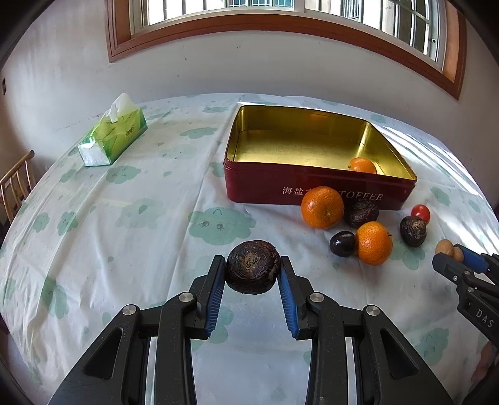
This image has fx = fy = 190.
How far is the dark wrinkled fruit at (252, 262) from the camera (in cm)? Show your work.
True size ≈ 3.3 cm
Edge pixels: (252, 240), (252, 293)
Apparent size = 293 - 240 = 53 px
Depth = focal length * true size / apparent size = 190 * 3.3 / 53 = 11.8 cm
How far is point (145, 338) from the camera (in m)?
0.06
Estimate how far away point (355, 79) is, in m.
0.48
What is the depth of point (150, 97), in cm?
61.3
